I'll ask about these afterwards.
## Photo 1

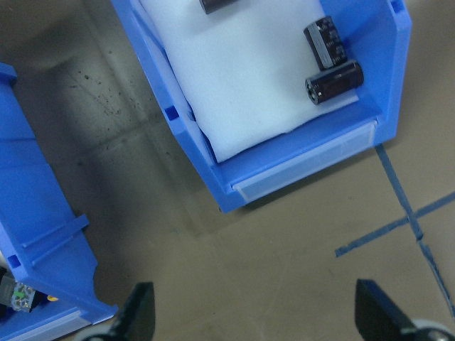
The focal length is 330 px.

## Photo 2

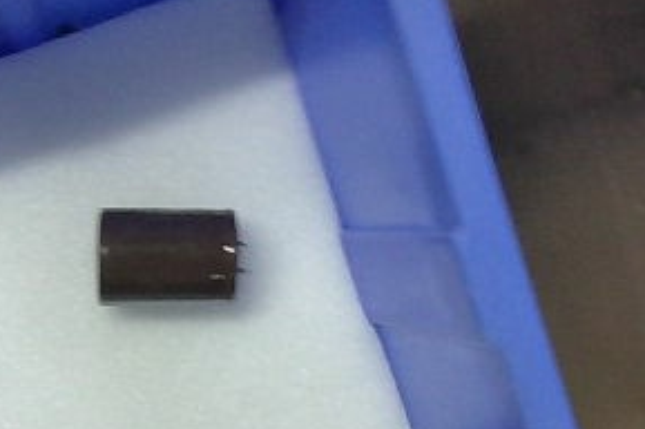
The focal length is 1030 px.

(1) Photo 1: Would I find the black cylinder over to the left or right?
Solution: right
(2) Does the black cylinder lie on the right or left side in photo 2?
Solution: left
